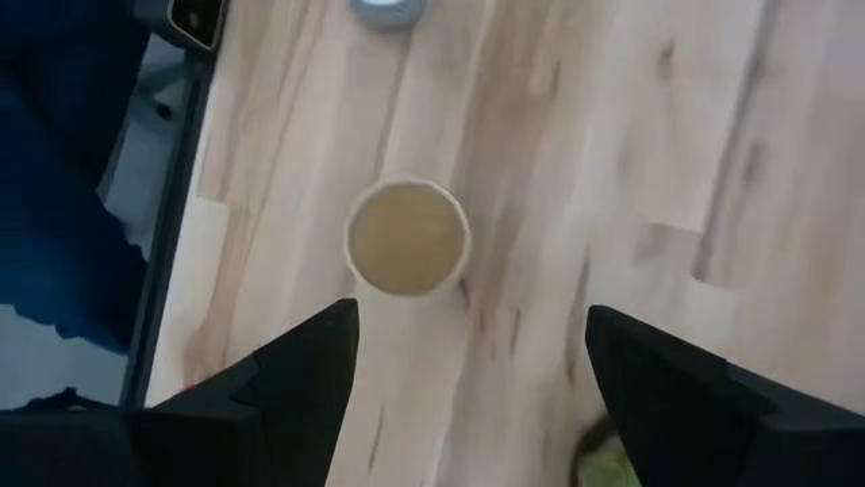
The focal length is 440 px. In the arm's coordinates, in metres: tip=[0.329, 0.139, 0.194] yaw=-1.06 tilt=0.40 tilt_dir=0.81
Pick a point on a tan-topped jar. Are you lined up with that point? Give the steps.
Tan-topped jar: pixel (407, 240)
Where the gripper would land: (486, 282)
Offset right in the picture ≈ -0.036 m
Offset up in the picture ≈ 0.025 m
Picture right, in the arm's axes = (cos(yaw), sin(yaw)) = (cos(-1.06), sin(-1.06)) = (0.489, -0.872)
Picture up, in the arm's axes = (-sin(yaw), cos(yaw)) = (0.872, 0.489)
Move = offset right × picture right + offset up × picture up = -0.036 × (0.489, -0.872) + 0.025 × (0.872, 0.489) = (0.004, 0.044) m
New position = tip + move = (0.329, 0.139) + (0.004, 0.044) = (0.333, 0.183) m
Length of the move = √(0.004² + 0.044²) = 0.044 m
Lined up (within 0.02 m)? 0.044 ≥ 0.02, so no
